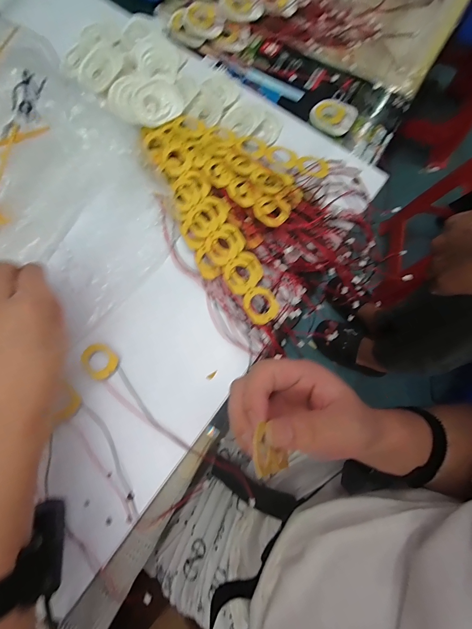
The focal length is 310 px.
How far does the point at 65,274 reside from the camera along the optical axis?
13.82 inches

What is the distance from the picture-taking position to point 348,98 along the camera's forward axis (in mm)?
447

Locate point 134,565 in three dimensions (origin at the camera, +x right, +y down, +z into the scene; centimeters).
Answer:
(-10.6, 26.3, 32.2)

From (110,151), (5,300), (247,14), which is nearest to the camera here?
(5,300)

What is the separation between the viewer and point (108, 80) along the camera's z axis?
1.217 ft

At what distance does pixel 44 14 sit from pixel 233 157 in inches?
14.88

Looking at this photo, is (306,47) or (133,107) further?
(306,47)

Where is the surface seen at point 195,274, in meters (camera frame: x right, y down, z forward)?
(-0.046, -0.045, 0.351)

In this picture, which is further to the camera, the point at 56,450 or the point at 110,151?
the point at 110,151

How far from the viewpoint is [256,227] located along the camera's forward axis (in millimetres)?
355

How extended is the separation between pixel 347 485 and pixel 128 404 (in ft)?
0.846

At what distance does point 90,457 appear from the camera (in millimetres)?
314

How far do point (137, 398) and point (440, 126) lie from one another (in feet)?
4.595

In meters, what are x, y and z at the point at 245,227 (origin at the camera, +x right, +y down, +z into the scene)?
(0.010, -0.100, 0.351)

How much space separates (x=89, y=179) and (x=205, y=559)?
54.0 centimetres

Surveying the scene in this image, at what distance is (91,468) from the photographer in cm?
31.3

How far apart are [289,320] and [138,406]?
18.7cm

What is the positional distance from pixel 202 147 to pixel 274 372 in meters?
0.284

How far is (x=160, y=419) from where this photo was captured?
1.059ft

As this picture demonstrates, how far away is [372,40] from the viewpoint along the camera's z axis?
45.8 cm

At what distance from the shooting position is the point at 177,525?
0.496m

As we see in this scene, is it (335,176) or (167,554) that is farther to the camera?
(167,554)

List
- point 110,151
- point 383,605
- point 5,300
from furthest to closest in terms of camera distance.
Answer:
point 110,151
point 383,605
point 5,300
